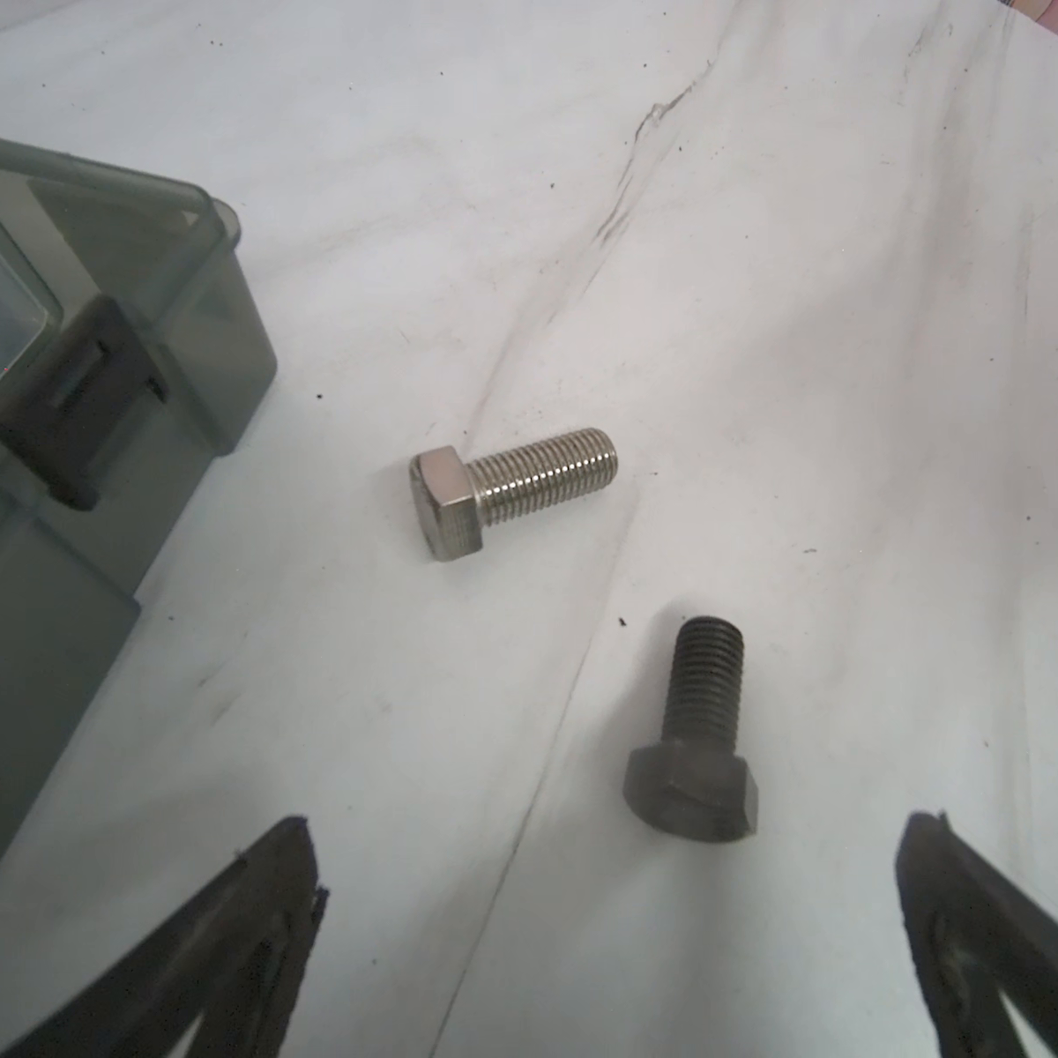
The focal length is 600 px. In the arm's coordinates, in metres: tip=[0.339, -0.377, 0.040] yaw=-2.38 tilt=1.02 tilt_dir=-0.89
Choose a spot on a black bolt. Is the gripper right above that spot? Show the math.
Black bolt: at (691, 733)
Going straight down, the gripper lands at: (585, 867)
Gap right in the image ≈ 0.019 m
Gap up in the image ≈ 0.020 m
Image right, in the arm's axes = (cos(yaw), sin(yaw)) = (cos(-2.38), sin(-2.38)) = (-0.724, -0.690)
Image up, in the arm's axes = (-sin(yaw), cos(yaw)) = (0.690, -0.724)
Move = gap right × image right + gap up × image up = 0.019 × (-0.724, -0.690) + 0.020 × (0.690, -0.724) = (0.000, -0.028) m
Goal = tip + move = (0.339, -0.377) + (0.000, -0.028) = (0.339, -0.405) m
Distance to move = √(0.000² + (-0.028)²) = 0.028 m
Lined up (within 0.02 m)? 0.028 ≥ 0.02, so no
